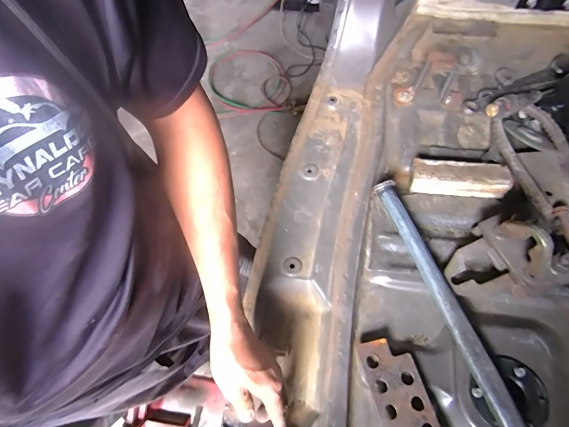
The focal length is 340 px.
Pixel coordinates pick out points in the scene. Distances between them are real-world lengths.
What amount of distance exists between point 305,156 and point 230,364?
0.371 m

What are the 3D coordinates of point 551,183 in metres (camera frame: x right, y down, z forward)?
(0.435, -0.049, 0.551)

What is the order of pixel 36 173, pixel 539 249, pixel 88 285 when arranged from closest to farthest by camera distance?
pixel 36 173 < pixel 88 285 < pixel 539 249

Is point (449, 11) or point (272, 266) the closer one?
point (272, 266)

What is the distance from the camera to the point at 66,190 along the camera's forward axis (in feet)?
0.691

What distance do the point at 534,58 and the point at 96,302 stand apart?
34.59 inches

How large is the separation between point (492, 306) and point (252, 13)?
1.960m

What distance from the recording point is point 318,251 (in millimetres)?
531

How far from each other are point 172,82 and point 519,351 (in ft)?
1.771

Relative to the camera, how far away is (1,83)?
0.164 m

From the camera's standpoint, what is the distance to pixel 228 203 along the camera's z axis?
1.254 ft

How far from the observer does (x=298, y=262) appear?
52.6cm

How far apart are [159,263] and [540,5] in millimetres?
859

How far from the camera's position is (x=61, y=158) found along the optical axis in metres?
0.199

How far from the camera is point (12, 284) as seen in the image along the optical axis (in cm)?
21.1

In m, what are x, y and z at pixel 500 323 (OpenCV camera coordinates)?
(0.312, 0.159, 0.488)

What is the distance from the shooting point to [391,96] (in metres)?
0.656

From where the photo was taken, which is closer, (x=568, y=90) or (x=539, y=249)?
(x=539, y=249)

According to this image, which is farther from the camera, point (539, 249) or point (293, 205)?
point (293, 205)

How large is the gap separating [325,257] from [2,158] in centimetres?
41.9

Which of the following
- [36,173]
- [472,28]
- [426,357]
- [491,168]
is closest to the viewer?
[36,173]

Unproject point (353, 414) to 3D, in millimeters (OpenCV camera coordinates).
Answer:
(94, 273, 460)

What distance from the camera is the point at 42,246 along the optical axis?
0.220 meters
